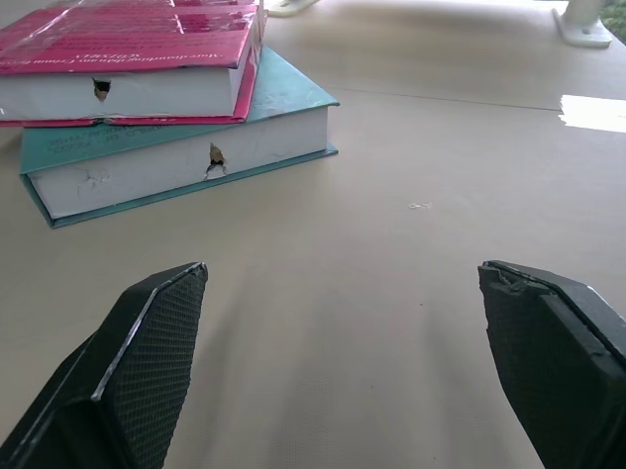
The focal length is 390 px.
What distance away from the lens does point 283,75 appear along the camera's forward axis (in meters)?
0.253

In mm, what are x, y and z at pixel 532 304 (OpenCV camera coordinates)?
(42, 13, 75)

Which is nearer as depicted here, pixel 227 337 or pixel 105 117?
pixel 227 337

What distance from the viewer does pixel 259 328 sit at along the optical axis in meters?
0.150

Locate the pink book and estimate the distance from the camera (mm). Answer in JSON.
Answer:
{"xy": [124, 32], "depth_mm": 234}

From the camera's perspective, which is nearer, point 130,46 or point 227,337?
point 227,337

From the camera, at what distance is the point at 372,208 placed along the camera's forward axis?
21.4 cm

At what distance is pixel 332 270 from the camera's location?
17.4cm

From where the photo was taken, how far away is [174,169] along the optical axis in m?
0.211

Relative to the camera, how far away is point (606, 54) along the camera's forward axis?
1.346 ft

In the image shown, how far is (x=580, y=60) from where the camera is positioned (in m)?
0.397

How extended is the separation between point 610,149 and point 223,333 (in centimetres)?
27.4

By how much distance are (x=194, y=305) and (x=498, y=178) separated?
203mm

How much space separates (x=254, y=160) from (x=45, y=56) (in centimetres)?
12.0

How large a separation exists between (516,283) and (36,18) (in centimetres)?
33.2

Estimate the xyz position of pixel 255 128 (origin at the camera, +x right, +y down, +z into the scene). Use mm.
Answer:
(-32, -59, 214)

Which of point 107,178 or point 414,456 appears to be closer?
point 414,456

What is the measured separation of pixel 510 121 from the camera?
29.0 cm

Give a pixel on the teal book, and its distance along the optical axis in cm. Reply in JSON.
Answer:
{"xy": [182, 156], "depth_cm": 20.8}
